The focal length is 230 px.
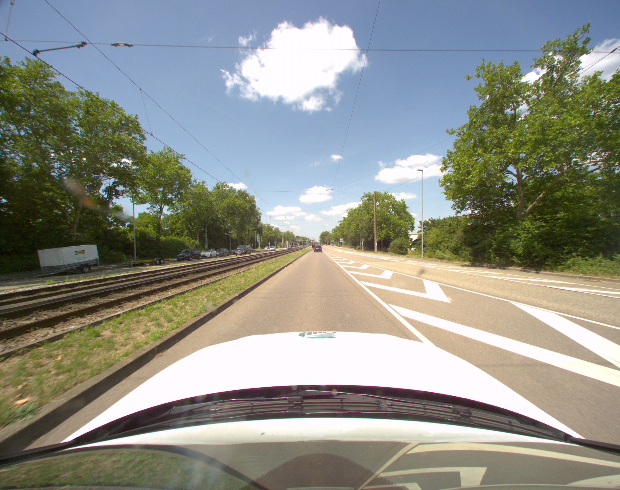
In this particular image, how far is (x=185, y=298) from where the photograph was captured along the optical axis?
6.44m

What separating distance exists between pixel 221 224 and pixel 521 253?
2004 inches

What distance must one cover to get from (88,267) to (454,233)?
31208 millimetres

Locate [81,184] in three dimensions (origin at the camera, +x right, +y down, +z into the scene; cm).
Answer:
(-1911, -478, 1903)

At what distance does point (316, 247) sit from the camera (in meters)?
50.5

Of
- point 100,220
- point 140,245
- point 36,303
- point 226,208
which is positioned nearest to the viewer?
point 36,303

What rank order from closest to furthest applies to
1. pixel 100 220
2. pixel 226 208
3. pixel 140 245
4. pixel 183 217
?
pixel 100 220 → pixel 140 245 → pixel 183 217 → pixel 226 208

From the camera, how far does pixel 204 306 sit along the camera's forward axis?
533 cm

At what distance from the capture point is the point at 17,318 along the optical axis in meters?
5.12

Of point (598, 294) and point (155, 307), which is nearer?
point (155, 307)

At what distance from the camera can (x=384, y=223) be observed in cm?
5151

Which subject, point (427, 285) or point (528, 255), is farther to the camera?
point (528, 255)

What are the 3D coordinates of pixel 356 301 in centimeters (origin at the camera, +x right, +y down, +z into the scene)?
(116, 156, 638)

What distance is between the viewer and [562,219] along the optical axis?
45.2 ft

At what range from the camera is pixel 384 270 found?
1411 cm

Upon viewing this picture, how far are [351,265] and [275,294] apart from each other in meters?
10.9

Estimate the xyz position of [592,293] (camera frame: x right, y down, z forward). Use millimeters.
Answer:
(9054, 1586, 7541)

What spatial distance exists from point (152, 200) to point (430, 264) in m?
37.9

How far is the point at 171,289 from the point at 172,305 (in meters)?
3.25

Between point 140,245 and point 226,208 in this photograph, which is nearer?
point 140,245

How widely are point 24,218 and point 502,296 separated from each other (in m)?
29.2

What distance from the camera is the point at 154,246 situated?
1265 inches

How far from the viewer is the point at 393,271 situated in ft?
43.7
